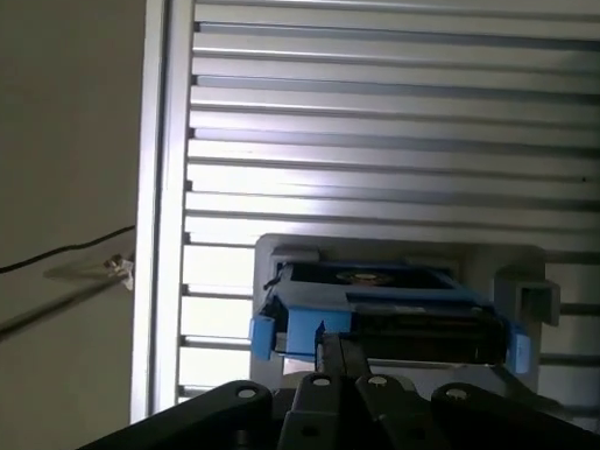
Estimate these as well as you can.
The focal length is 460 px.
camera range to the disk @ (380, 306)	21 cm.
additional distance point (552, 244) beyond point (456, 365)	15 cm.
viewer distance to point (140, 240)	35 cm.
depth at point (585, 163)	34 cm.
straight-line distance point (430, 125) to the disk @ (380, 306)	18 cm.
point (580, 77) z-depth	34 cm.
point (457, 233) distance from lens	35 cm.
